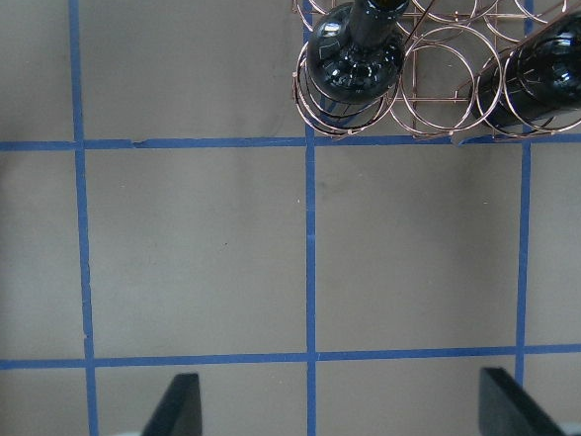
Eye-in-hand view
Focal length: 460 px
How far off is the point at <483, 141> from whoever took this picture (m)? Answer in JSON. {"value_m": 0.489}
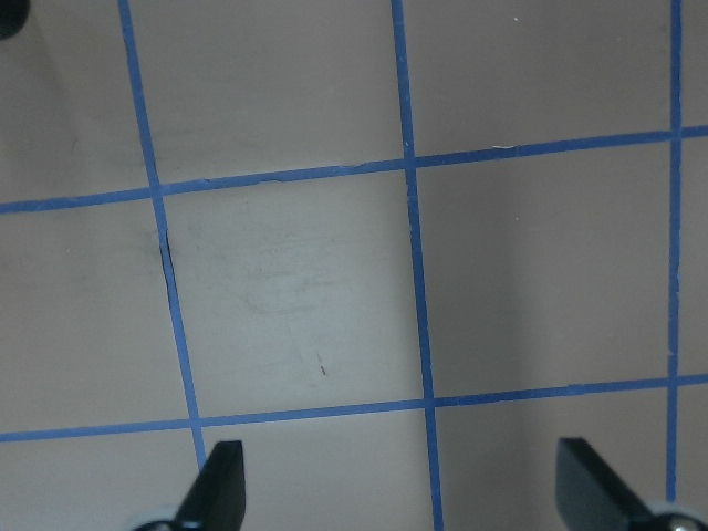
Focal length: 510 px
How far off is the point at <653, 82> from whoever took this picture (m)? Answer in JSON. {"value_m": 0.454}
